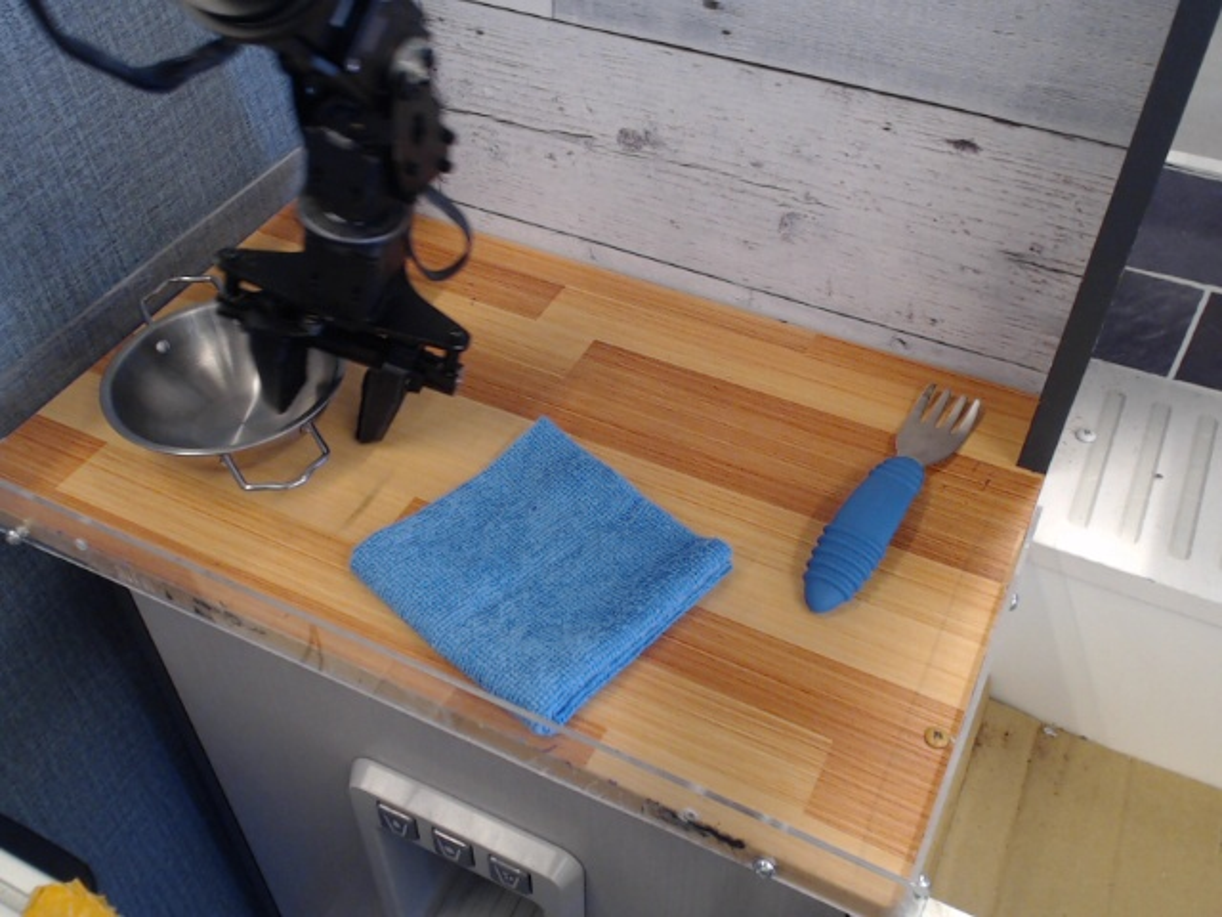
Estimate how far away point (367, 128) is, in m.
0.40
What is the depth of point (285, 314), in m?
0.46
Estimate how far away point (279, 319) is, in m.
0.46
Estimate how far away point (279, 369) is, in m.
0.47
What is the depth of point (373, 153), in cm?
38.7
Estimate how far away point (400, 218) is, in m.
0.42
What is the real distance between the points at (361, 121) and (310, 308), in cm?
8.1
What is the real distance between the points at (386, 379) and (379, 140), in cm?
10.2
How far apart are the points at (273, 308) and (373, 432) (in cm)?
6.5
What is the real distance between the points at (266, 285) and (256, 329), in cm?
2.0
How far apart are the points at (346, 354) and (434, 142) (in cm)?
10.5
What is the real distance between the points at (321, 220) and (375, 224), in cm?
1.9
